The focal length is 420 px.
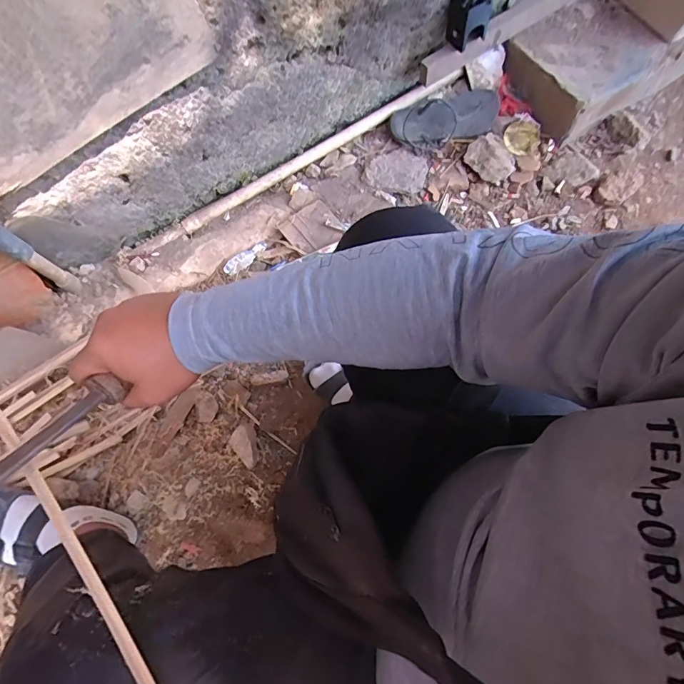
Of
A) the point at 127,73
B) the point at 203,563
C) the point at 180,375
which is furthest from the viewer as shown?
the point at 203,563

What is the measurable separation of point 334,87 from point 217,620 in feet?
2.835

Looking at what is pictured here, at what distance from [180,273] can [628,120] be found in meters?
1.100

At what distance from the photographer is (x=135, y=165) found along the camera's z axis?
0.730 metres

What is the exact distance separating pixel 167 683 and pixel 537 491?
11.66 inches

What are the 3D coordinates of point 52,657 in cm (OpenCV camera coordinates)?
(-21.0, 22.9, 30.8)

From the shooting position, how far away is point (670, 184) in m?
0.977

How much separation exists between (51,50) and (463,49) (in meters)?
0.723

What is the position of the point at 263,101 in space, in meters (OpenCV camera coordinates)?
(-0.139, -0.428, 0.755)

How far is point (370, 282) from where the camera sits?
0.316 meters

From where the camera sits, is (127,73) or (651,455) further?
(127,73)

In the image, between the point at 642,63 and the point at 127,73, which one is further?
the point at 642,63

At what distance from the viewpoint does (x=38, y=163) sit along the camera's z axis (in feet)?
2.080

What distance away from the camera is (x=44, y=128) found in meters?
0.599

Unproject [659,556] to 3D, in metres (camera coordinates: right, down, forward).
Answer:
(0.144, 0.098, 0.193)

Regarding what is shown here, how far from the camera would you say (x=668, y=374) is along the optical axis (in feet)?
0.694

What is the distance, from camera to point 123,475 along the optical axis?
74.1cm

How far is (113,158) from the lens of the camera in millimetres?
703

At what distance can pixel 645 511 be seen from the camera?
7.72 inches

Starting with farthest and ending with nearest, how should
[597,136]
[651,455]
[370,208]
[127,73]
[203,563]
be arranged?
[597,136]
[370,208]
[203,563]
[127,73]
[651,455]

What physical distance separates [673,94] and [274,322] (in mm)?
1344

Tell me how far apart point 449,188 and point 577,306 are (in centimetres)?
75.6

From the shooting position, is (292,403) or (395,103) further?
(395,103)
